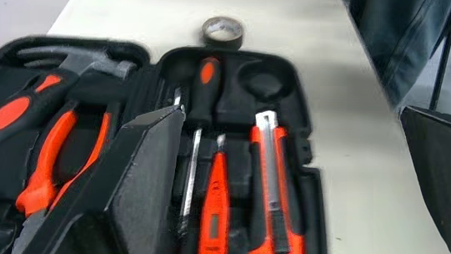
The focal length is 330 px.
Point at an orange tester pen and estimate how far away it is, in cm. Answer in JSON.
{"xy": [215, 216], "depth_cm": 22.3}
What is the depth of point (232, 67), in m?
0.33
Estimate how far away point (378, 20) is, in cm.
81.0
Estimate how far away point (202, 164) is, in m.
0.25
